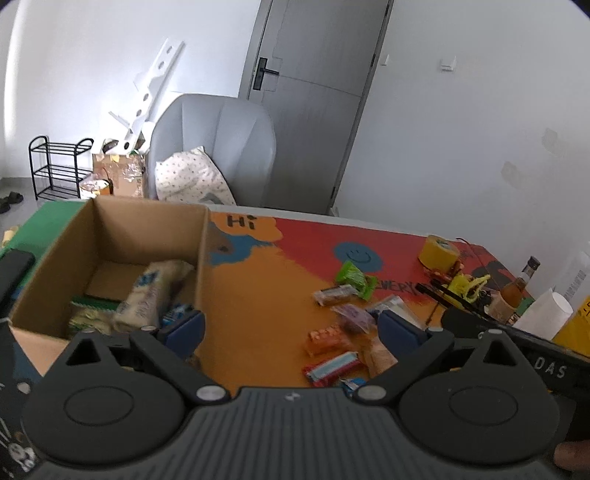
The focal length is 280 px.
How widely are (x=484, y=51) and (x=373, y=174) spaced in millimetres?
1018

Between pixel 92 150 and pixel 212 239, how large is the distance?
1.577 m

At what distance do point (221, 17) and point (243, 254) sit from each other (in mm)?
1756

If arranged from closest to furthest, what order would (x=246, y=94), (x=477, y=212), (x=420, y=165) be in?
(x=477, y=212), (x=420, y=165), (x=246, y=94)

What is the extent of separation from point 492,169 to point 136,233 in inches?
40.09

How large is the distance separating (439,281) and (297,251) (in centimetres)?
26.4

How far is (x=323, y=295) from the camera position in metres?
0.353

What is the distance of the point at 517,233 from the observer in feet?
2.071

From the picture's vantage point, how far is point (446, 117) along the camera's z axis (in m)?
0.953

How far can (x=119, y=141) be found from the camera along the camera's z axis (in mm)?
1463

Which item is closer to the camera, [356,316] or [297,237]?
[356,316]

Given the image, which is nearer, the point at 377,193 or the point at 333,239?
the point at 333,239

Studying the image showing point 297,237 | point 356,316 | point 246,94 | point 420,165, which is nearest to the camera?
point 356,316

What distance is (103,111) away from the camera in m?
1.432

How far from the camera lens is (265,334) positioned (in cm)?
30.1

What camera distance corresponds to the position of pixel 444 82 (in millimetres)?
937

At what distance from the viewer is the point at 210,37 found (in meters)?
1.332

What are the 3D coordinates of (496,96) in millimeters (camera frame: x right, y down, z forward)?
(741, -548, 670)

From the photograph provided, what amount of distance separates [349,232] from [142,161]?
4.903 feet

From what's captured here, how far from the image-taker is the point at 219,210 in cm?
51.2

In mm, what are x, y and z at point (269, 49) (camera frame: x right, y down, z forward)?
(-145, -1291, 1446)

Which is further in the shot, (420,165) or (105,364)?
(420,165)

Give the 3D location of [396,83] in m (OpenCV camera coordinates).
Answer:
(0.625, -0.978, 1.336)
